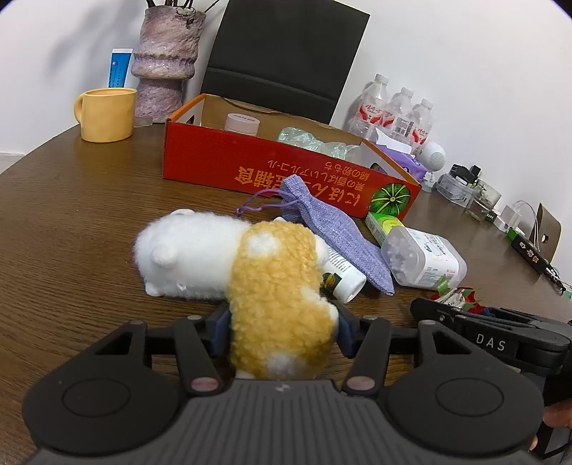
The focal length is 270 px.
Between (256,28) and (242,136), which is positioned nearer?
(242,136)

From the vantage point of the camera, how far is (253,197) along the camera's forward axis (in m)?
0.274

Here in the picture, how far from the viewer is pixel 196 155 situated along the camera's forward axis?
0.264 m

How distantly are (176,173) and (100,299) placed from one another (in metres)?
0.176

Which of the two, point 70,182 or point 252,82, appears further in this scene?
point 252,82

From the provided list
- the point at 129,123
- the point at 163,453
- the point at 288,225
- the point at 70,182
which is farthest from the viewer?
the point at 129,123

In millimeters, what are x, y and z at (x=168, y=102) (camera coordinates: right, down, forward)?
(-222, -266, 432)

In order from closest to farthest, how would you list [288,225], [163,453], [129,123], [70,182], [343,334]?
[163,453]
[343,334]
[288,225]
[70,182]
[129,123]

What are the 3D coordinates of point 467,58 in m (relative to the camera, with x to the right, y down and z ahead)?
(0.509, -0.503, 0.472)

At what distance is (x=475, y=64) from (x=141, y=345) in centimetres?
89.2

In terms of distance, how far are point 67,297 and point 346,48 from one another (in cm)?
52.6

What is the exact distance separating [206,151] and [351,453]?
0.279m

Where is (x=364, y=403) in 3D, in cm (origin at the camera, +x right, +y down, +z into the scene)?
(1.9, 3.8, 5.2)

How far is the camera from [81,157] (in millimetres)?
269

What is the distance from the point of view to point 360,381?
0.061m

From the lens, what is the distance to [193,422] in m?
0.044

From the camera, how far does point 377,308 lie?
0.694ft

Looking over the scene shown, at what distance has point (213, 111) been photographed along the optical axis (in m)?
0.429

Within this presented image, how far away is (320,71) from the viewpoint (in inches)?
16.10

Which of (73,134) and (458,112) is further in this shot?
(458,112)

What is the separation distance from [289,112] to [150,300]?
1.370ft

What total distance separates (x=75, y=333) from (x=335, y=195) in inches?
11.55

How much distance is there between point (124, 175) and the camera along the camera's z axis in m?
0.263
